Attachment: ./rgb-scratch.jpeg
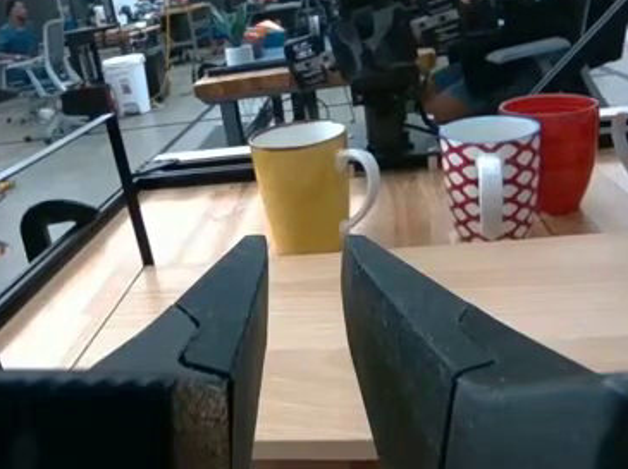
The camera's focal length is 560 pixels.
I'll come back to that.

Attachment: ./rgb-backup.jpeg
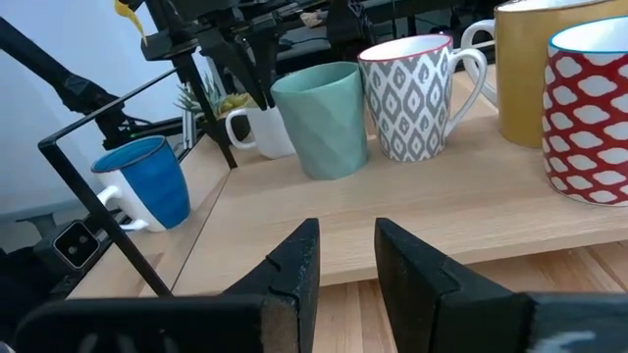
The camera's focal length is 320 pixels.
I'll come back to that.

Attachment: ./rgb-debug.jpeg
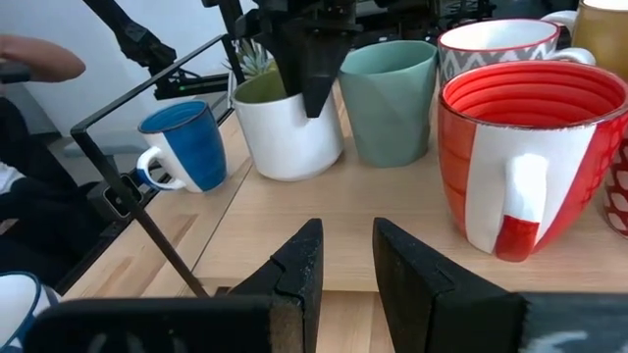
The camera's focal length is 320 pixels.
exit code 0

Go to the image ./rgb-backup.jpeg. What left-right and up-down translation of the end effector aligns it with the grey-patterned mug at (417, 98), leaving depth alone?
Slide 7.4 cm right and 2.1 cm up.

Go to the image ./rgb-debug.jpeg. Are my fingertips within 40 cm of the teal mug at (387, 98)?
Yes.

